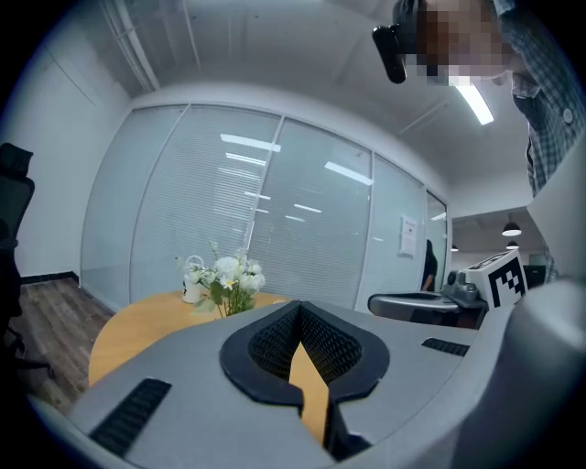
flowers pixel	(231, 280)
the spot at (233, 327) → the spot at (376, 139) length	213 centimeters
